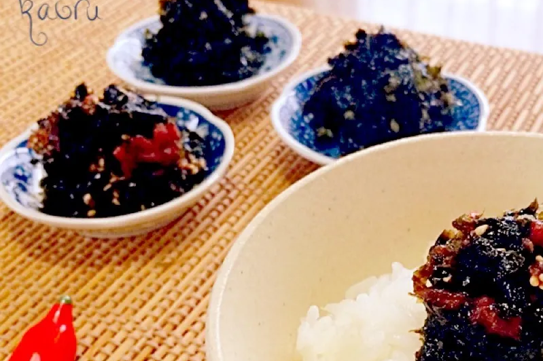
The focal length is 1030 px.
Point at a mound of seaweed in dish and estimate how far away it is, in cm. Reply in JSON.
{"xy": [508, 300], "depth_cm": 24.8}
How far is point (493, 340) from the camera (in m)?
0.248
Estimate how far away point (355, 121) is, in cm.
36.8
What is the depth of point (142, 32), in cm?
42.9
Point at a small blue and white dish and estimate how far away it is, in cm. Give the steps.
Position in the image: (324, 156)
Edges: (273, 121), (487, 105)
Size in pixels = √((487 - 273)² + (121 - 105)²) = 215 px
Physical size ≈ 7.9 cm
Depth = focal length × physical size / size in pixels = 1030 × 7.9 / 215 = 37.8 cm
